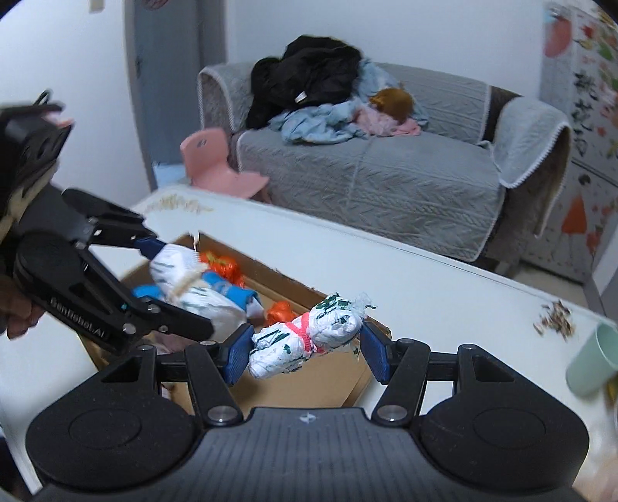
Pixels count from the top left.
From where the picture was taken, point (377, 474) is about 0.040 m away.
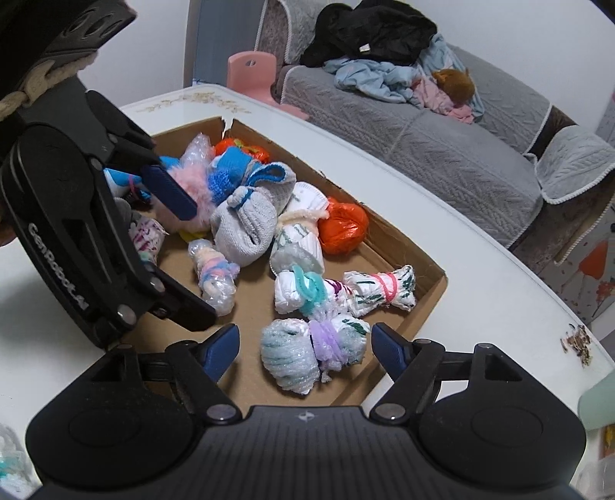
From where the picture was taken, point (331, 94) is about 0.849 m away.
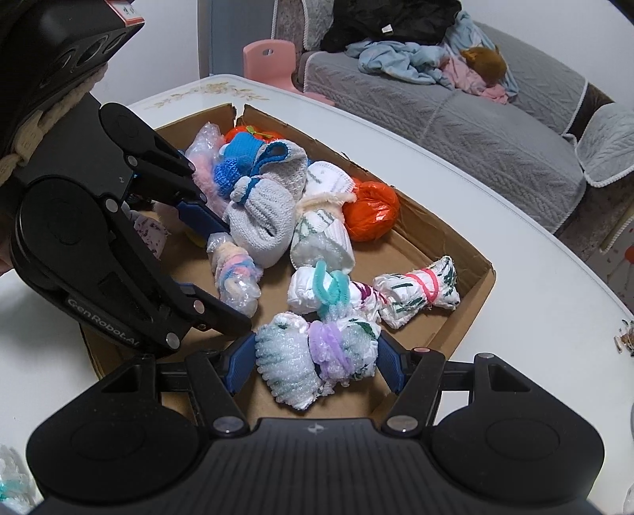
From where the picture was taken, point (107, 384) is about 0.065 m away.
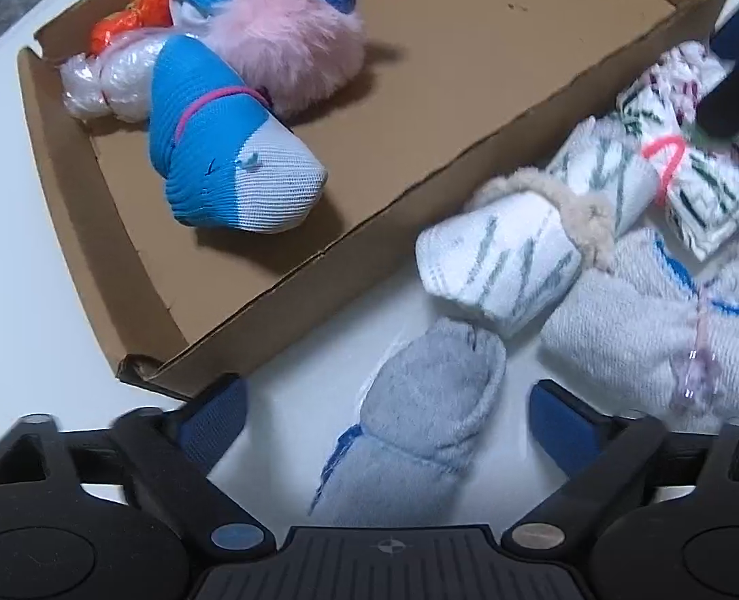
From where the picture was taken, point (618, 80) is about 0.158 m away.
